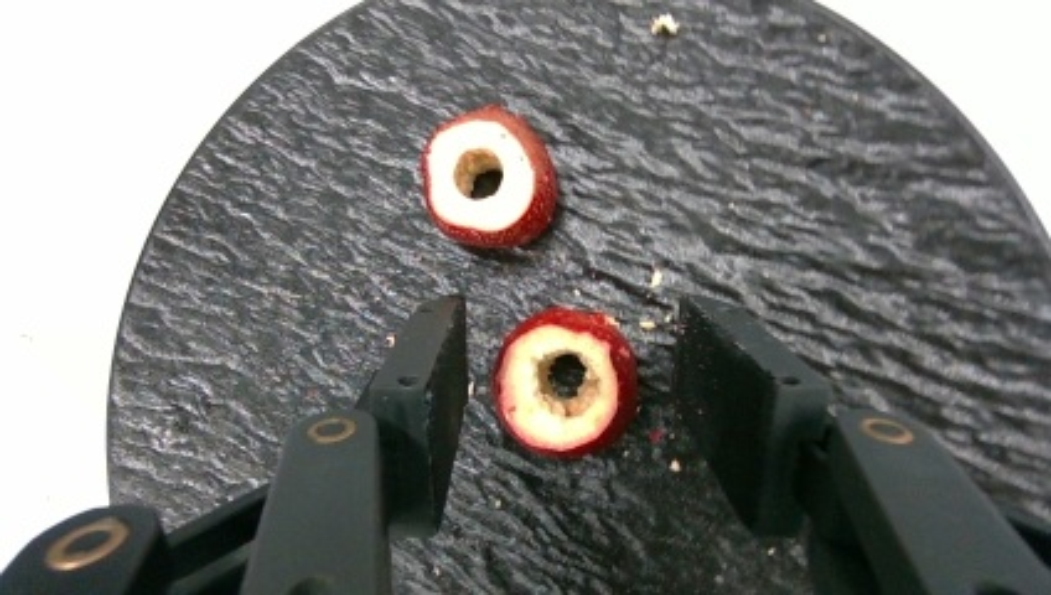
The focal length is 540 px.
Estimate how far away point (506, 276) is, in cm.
13.1
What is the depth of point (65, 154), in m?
0.179
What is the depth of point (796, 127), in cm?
11.2
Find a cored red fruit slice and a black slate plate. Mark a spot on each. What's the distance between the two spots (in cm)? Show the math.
Cored red fruit slice: at (566, 415), depth ~ 10.7 cm
Black slate plate: at (779, 174), depth ~ 11.4 cm
Offset across the image ~ 6.8 cm
Depth offset = 11.4 - 10.7 = 0.7 cm
Straight-line distance = sqrt(offset across the image**2 + depth offset**2) = sqrt(6.8**2 + 0.7**2) = 6.8 cm
